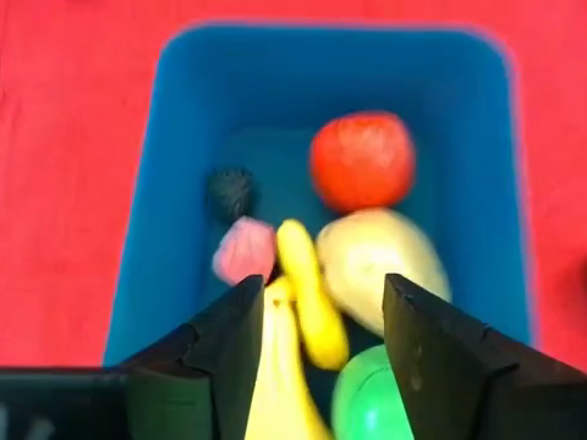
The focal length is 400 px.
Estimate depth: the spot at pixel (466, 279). approximately 0.156 m
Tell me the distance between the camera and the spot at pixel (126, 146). approximately 0.209 m
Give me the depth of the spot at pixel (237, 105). approximately 0.190 m
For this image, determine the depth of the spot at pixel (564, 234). approximately 0.184 m
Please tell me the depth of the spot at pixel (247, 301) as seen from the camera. approximately 0.085 m
